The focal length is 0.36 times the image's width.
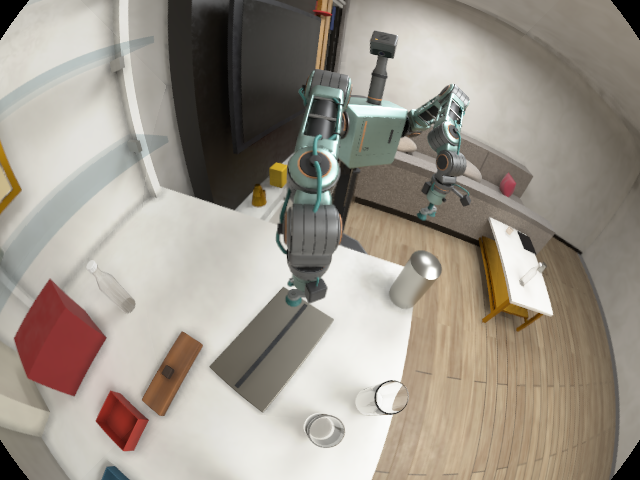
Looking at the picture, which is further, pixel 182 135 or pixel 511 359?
pixel 511 359

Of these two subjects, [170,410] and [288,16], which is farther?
[288,16]

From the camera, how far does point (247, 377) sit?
46.6 centimetres

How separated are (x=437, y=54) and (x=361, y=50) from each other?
3.389 ft

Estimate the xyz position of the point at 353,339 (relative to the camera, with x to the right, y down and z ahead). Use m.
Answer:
(0.092, 0.273, 0.578)

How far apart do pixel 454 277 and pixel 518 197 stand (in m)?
2.080

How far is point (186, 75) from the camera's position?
0.743 metres

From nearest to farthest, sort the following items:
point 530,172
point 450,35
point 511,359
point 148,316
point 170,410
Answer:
point 170,410 < point 148,316 < point 511,359 < point 450,35 < point 530,172

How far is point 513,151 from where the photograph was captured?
2.374 metres

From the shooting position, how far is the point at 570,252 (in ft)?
8.459

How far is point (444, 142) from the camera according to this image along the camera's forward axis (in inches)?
19.56

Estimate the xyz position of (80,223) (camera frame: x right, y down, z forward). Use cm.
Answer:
(-95.3, -6.6, 54.0)

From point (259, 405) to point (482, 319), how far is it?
6.627 ft

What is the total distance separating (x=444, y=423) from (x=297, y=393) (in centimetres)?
140.6

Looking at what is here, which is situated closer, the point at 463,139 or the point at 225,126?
the point at 225,126

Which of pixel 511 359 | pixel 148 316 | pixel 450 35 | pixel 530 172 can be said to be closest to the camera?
pixel 148 316

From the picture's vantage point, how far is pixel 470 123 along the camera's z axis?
8.020 feet

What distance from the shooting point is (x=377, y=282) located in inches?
28.14

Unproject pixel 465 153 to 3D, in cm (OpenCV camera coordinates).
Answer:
(198.1, -117.8, 250.1)

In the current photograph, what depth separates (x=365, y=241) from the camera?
2.134 meters

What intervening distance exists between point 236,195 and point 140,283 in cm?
105.3

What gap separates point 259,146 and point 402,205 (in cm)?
154.0

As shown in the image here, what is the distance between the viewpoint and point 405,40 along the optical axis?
200.5 cm
